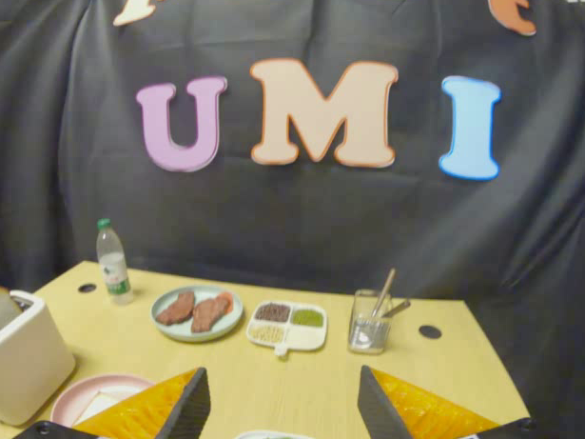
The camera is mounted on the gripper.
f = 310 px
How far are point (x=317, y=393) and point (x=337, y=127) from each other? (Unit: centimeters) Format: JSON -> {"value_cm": 69.7}
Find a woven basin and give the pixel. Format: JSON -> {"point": null}
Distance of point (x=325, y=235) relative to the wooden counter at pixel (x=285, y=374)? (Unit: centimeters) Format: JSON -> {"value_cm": 46.5}
